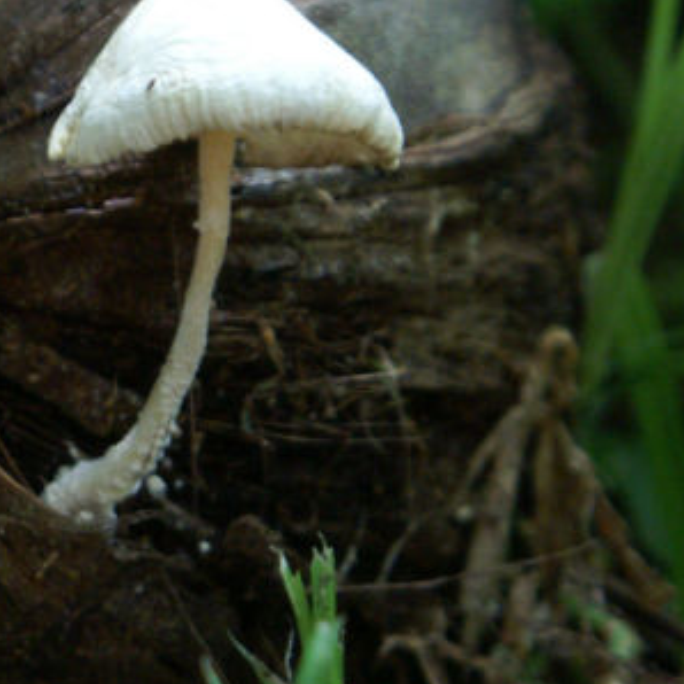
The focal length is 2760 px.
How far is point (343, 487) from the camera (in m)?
0.372
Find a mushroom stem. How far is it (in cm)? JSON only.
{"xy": [177, 368], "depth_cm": 34.6}
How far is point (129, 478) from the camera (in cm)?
35.4
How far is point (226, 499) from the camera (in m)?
0.366
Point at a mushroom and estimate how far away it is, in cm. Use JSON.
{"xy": [210, 99], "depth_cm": 31.9}
